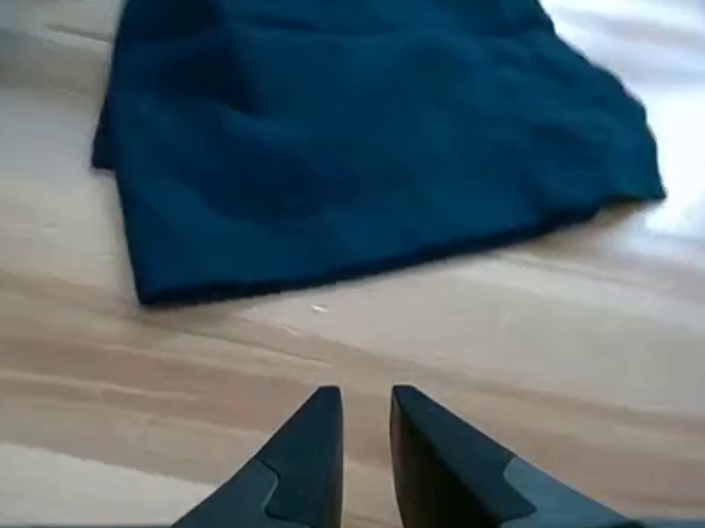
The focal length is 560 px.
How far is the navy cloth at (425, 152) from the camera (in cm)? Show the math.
True size ≈ 22.8 cm
Endpoints: (94, 152), (655, 152)
Apparent size = 655 − 94 = 561 px
Distance from the camera = focal length × true size / apparent size = 560 × 22.8 / 561 = 22.8 cm
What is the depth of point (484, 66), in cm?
26.0
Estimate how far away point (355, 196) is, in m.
0.211
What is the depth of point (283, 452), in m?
0.075
